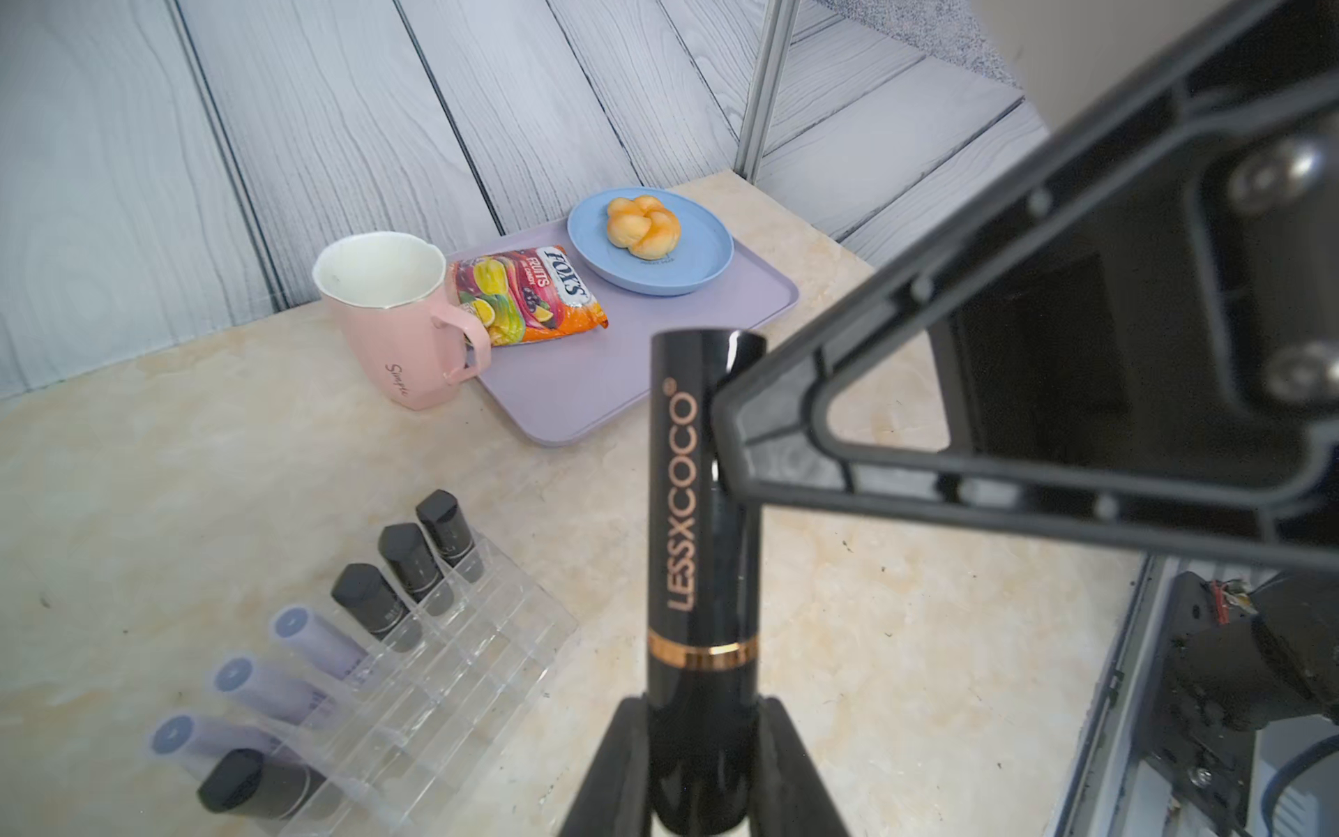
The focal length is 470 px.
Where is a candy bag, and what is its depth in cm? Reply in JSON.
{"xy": [528, 293], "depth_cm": 43.9}
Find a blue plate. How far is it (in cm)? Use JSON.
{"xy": [695, 268], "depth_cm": 55.1}
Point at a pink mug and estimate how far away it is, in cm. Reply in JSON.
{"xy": [390, 327], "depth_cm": 31.9}
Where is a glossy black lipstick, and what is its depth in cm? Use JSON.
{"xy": [700, 543], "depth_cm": 7.5}
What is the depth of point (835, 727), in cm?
31.1
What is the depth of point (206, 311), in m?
0.399
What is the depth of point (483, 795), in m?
0.256
